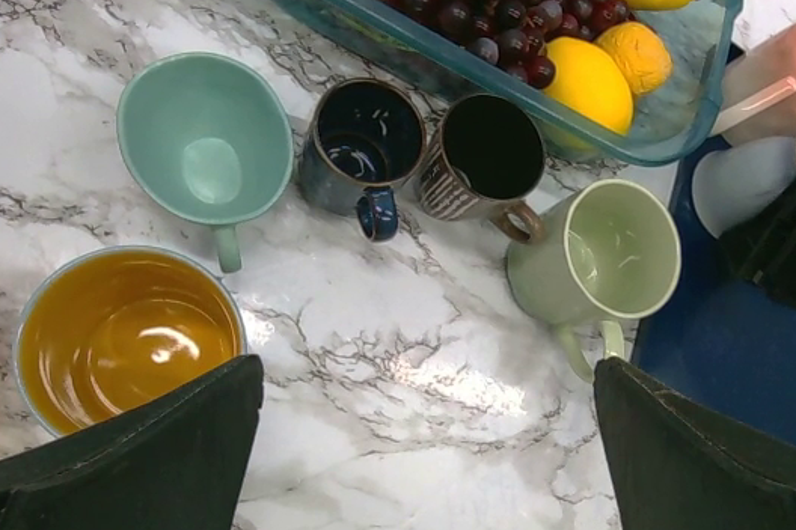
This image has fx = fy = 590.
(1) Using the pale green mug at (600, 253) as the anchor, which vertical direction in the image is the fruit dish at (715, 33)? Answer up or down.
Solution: Up.
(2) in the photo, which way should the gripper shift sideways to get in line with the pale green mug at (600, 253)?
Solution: Right.
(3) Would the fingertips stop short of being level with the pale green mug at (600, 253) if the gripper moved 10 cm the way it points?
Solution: Yes.
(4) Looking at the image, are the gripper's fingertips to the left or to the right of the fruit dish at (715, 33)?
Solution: Left.
